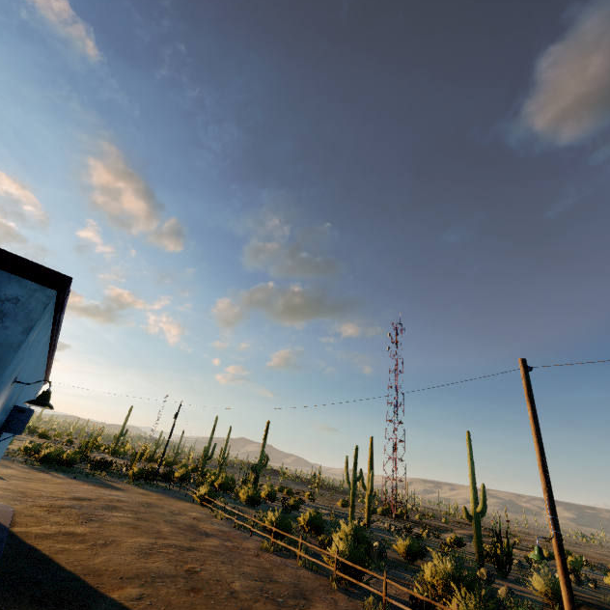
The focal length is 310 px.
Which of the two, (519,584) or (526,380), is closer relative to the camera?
(526,380)

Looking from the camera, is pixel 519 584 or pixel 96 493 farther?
pixel 519 584

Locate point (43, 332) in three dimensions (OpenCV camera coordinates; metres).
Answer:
(-4.74, 0.50, 5.60)

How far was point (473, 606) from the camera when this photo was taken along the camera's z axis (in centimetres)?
862

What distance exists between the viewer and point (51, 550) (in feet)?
29.9

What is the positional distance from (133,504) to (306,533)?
41.3ft

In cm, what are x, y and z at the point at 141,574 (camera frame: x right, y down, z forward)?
(-449, 742, 850)

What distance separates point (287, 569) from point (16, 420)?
37.5ft

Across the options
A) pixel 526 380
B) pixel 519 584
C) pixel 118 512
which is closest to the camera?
pixel 526 380

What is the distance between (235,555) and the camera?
1277 centimetres

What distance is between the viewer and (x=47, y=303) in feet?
14.9

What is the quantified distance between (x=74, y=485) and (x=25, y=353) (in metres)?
24.2

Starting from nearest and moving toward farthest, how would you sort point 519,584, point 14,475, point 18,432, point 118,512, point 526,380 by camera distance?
1. point 18,432
2. point 526,380
3. point 118,512
4. point 14,475
5. point 519,584

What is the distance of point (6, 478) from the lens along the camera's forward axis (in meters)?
19.6

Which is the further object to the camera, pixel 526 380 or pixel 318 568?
pixel 318 568

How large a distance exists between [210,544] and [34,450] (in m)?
31.5

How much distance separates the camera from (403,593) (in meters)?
13.3

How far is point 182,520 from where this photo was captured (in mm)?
17708

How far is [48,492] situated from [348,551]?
16.8 m

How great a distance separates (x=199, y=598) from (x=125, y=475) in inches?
1223

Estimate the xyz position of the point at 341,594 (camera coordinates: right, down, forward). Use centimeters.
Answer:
(129, 1027, 1100)

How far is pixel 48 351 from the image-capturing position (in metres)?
8.26

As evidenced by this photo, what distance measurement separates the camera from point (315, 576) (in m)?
12.5
